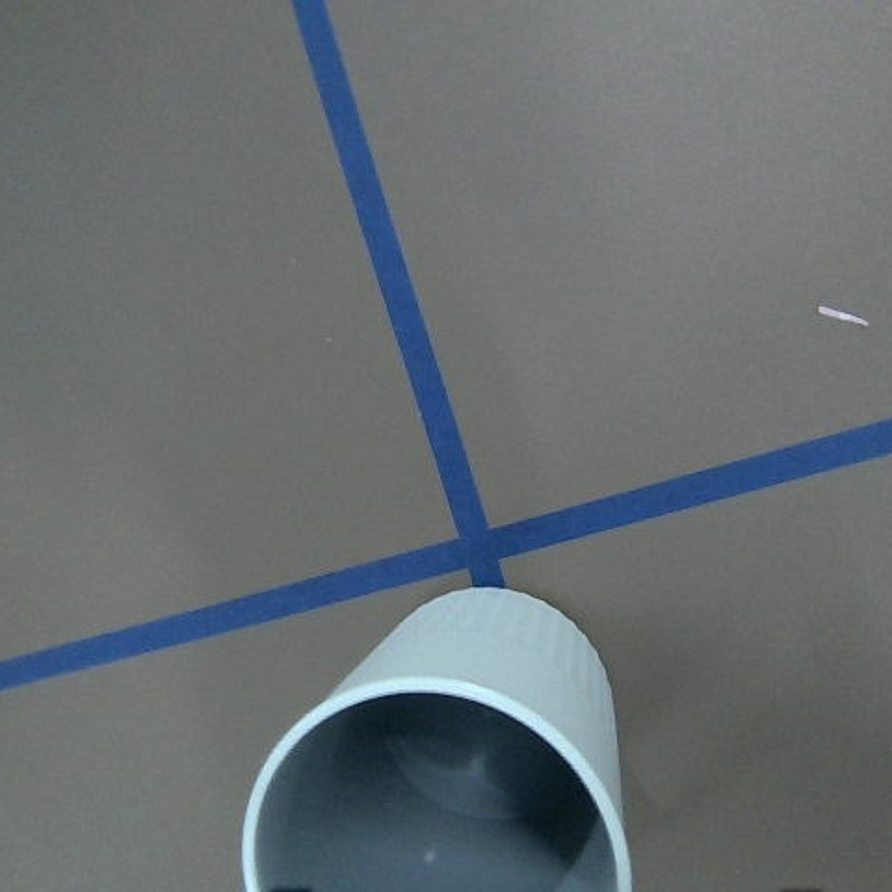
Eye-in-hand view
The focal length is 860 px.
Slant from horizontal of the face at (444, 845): 86 degrees
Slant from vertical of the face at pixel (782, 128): 90 degrees
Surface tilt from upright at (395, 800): 4 degrees
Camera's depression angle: 79 degrees
